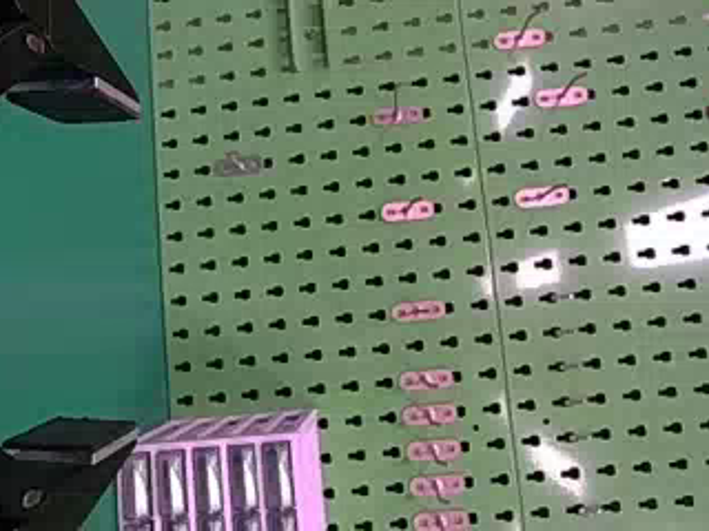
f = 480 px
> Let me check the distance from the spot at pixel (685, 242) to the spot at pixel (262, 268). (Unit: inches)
It comes to 24.3 inches.
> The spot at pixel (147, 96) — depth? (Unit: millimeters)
735 millimeters, roughly.
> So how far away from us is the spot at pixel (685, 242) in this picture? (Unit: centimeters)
Its depth is about 68.4 centimeters.
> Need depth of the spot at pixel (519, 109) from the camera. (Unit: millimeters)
Close to 718 millimeters.
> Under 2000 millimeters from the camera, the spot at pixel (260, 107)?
Yes
